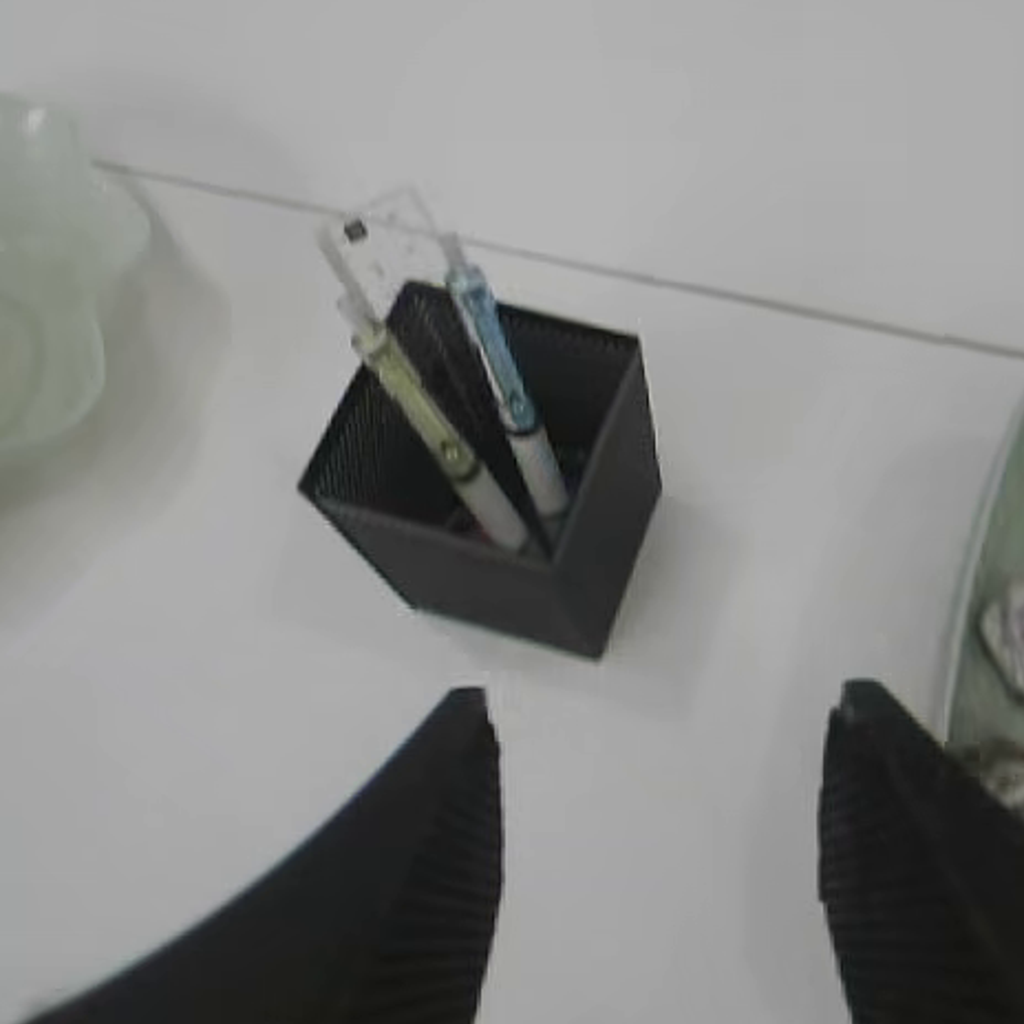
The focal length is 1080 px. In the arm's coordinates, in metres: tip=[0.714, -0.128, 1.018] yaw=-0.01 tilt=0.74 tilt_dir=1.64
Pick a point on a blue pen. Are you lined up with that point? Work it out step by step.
Blue pen: at (468, 285)
Where the gripper would land if it went straight down: (696, 791)
Error right in the picture ≈ -0.057 m
Error up in the picture ≈ 0.129 m
Picture right, in the arm's axes = (cos(yaw), sin(yaw)) = (cos(-0.01), sin(-0.01)) = (1.000, -0.010)
Picture up, in the arm's axes = (-sin(yaw), cos(yaw)) = (0.010, 1.000)
Move = error right * picture right + error up * picture up = -0.057 * (1.000, -0.010) + 0.129 * (0.010, 1.000) = (-0.056, 0.130) m
Goal = tip + move = (0.714, -0.128) + (-0.056, 0.130) = (0.658, 0.002) m
Length of the move = sqrt((-0.056)^2 + 0.130^2) = 0.142 m
Lined up (within 0.02 m)? 0.142 >= 0.02, so no
